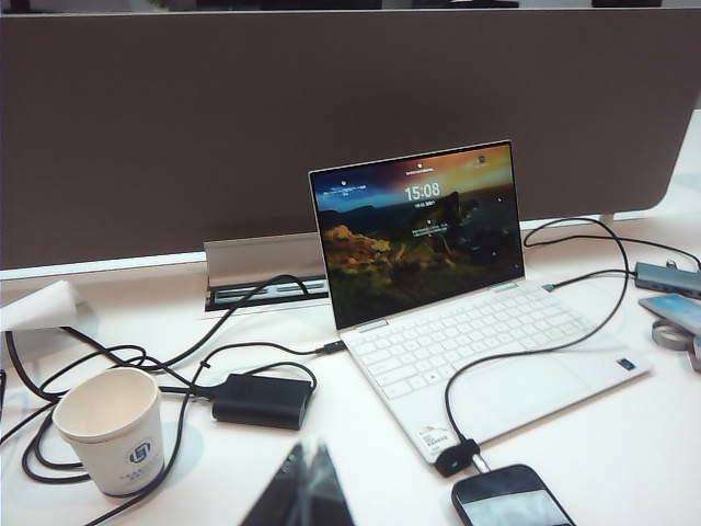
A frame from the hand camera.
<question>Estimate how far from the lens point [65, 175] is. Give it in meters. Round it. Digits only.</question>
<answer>0.65</answer>
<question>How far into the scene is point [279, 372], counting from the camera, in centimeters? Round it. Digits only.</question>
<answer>56</answer>
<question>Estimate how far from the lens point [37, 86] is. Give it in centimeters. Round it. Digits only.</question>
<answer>59</answer>
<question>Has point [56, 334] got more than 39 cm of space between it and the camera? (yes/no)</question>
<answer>Yes</answer>
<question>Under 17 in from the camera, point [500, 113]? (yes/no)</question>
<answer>No</answer>
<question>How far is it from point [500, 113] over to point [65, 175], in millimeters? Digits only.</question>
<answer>606</answer>
